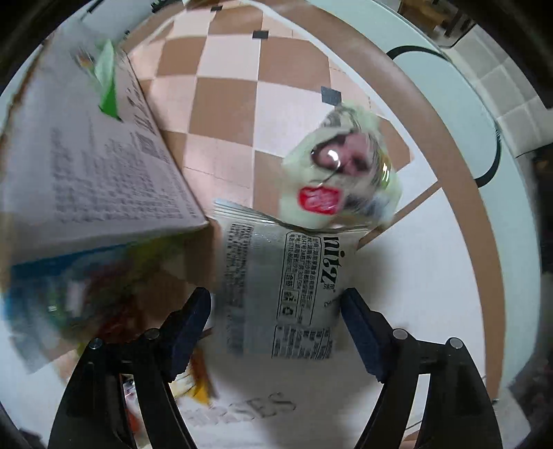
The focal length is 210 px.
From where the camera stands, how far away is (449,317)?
4.60 inches

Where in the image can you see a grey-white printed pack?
(283, 286)

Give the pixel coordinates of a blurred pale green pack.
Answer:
[345,180]

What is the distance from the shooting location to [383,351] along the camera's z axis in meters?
0.06
